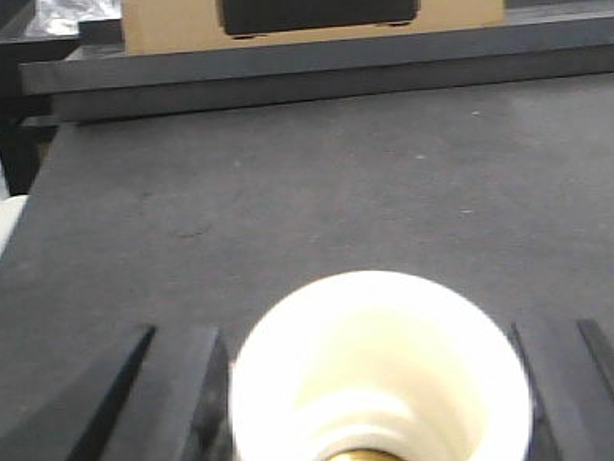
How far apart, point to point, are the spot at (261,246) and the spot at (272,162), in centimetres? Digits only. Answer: 15.6
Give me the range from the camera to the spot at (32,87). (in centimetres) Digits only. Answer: 91.7
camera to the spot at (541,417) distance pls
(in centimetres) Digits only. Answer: 8.7
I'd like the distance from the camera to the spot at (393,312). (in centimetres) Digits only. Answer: 11.8
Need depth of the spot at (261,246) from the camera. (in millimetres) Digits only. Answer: 715
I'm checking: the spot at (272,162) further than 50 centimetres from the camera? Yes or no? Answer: yes
